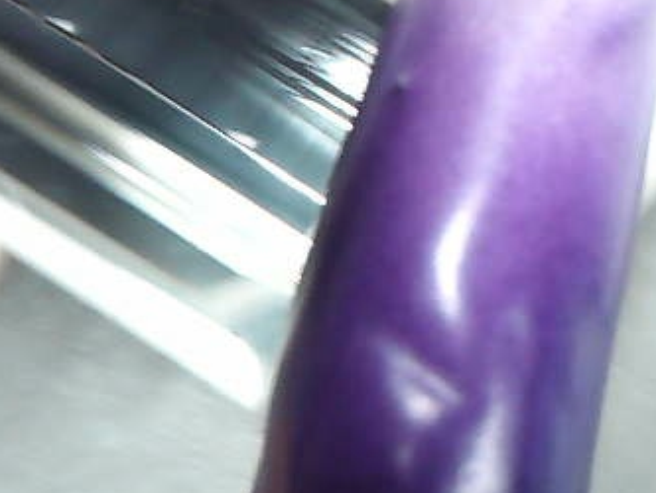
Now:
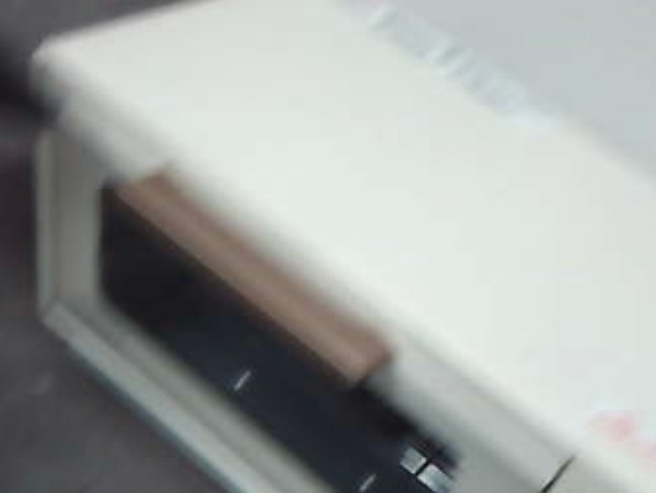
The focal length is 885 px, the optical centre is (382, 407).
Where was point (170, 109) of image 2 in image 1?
out of view
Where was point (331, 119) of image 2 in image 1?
out of view
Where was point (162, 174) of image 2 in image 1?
out of view
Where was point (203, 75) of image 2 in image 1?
out of view
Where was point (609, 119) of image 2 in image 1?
out of view
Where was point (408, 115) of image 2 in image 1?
out of view
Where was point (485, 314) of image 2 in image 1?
out of view
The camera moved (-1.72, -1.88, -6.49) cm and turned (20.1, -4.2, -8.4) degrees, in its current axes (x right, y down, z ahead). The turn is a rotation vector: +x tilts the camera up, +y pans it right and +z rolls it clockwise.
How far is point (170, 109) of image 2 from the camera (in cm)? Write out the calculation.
Same point in image 1: out of view, so can't triangulate
Estimated depth ~ 39.7 cm
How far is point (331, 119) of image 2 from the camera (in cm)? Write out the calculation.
Same point in image 1: out of view, so can't triangulate
Estimated depth ~ 42.5 cm
